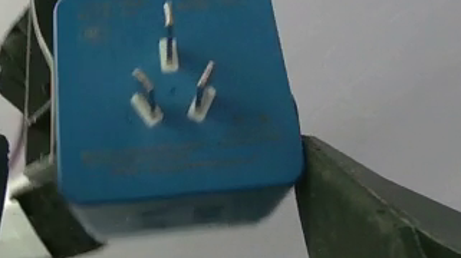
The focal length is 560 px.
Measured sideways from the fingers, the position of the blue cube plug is 0.7 centimeters to the right.
